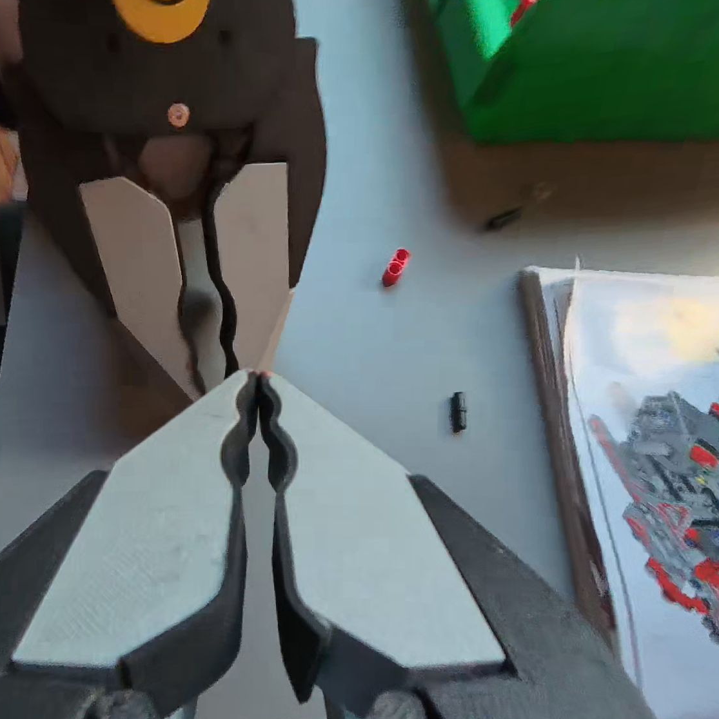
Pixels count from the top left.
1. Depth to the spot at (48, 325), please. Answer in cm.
20.6 cm
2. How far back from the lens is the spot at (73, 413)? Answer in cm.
19.3 cm
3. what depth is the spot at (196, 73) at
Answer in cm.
14.9 cm
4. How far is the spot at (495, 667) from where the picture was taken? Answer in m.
0.065 m
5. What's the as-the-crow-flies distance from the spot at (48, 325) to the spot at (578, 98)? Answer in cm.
26.4 cm
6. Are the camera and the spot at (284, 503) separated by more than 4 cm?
yep
